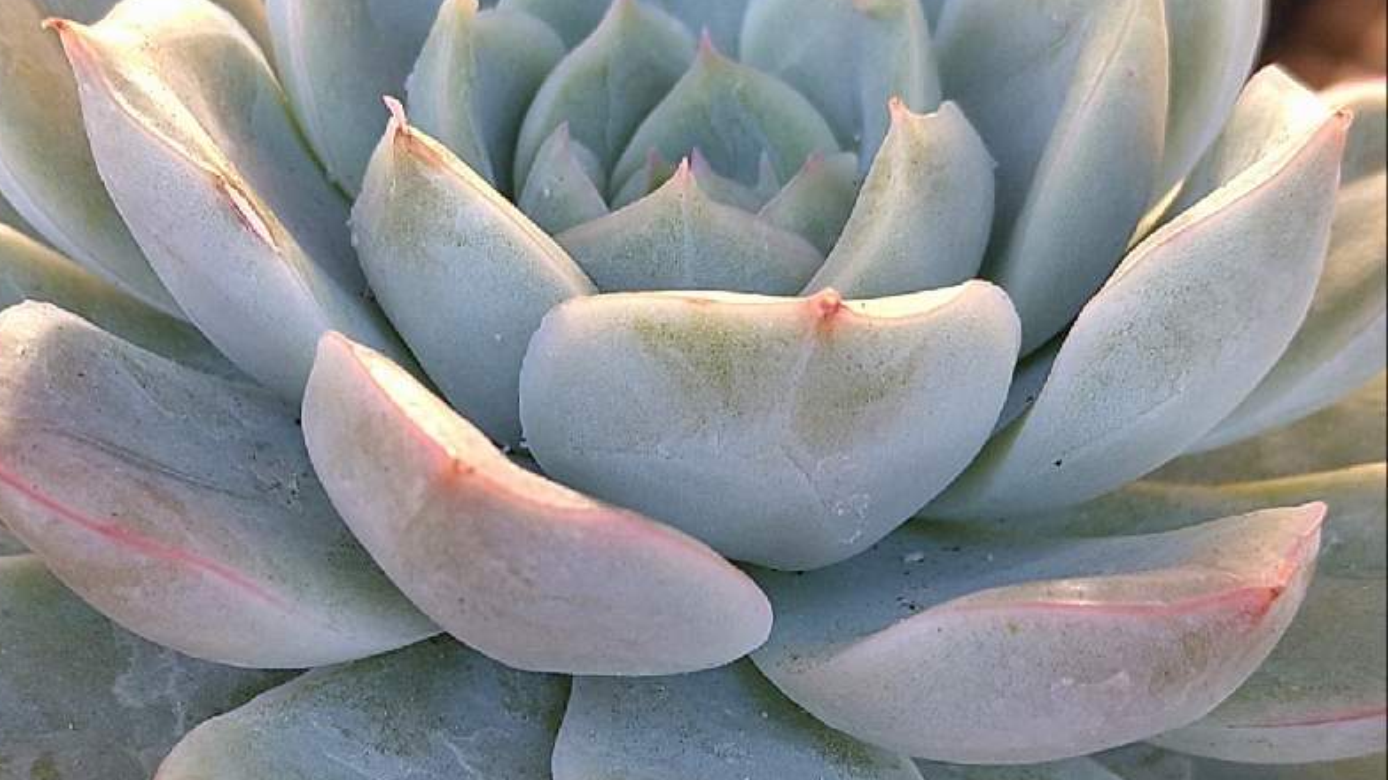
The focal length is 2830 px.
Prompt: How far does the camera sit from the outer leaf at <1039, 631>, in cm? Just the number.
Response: 18.5

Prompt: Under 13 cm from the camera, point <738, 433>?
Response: no

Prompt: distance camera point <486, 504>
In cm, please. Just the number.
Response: 17.9

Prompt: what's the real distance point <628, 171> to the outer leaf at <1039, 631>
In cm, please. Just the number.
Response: 5.9

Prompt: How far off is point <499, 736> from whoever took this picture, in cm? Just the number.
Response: 20.4

